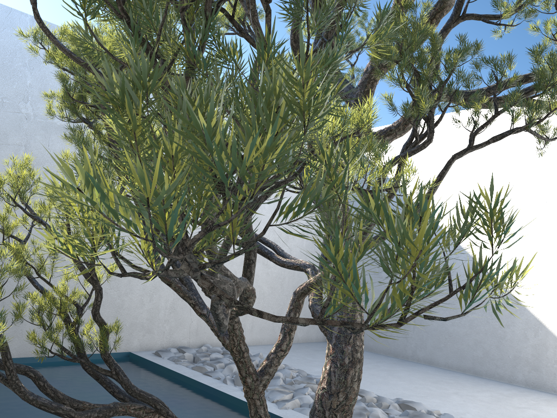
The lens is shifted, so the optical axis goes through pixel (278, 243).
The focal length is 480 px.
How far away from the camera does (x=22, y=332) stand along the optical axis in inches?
153

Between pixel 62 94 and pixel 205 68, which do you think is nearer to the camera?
pixel 205 68

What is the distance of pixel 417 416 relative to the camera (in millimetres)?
3036

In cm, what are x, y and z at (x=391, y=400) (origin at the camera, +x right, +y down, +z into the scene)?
(81, 113, 347)

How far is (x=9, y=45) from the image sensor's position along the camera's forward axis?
3782mm

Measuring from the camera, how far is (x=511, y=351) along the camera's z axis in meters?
4.55

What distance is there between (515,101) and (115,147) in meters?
1.20

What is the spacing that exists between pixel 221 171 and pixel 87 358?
156 centimetres

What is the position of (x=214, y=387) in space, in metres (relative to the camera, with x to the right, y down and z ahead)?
(-0.46, 1.03, 3.46)

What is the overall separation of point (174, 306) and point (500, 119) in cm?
377

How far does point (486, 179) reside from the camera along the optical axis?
16.1 ft

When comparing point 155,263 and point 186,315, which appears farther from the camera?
point 186,315

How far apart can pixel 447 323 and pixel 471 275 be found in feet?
16.6

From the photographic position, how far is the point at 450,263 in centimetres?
509

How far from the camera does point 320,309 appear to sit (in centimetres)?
203

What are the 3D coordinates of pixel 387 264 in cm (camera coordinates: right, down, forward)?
(9, 2, 38)

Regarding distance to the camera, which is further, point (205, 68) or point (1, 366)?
point (1, 366)

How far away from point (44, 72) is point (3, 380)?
3.47 meters

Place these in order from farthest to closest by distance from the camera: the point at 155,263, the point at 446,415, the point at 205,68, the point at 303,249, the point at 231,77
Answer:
the point at 303,249 > the point at 446,415 > the point at 155,263 > the point at 231,77 > the point at 205,68

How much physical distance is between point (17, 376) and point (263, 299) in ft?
14.3

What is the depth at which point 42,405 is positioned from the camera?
127 cm

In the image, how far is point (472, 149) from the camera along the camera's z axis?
148 cm

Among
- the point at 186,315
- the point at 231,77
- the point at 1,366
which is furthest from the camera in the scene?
the point at 186,315
